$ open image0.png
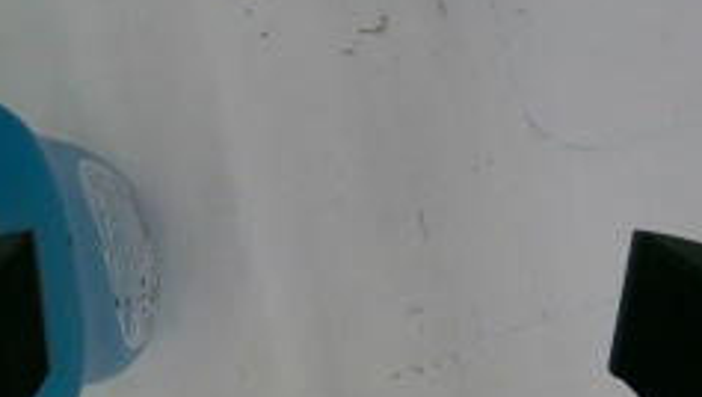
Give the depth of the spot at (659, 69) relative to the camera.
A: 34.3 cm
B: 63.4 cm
A

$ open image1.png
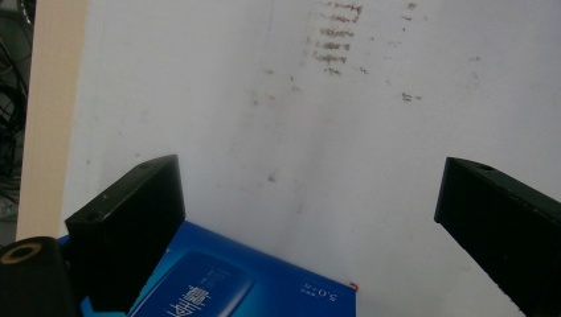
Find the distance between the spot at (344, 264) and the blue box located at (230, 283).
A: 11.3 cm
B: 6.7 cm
A

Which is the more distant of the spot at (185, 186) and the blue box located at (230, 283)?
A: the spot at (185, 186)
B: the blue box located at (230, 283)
A

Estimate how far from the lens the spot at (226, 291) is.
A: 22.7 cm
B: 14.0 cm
A

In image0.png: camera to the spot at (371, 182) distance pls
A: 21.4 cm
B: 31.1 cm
B

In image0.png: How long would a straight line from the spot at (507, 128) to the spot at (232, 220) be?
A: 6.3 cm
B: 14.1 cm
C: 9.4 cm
B

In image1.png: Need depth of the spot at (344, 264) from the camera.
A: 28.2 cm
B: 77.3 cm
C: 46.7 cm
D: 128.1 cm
A

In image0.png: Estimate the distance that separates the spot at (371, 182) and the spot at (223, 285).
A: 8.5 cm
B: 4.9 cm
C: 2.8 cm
A

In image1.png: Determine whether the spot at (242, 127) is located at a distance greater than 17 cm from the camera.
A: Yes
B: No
A

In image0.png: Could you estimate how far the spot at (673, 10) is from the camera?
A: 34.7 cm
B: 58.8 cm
A

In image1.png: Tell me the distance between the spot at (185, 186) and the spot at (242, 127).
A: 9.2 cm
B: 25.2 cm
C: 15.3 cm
A

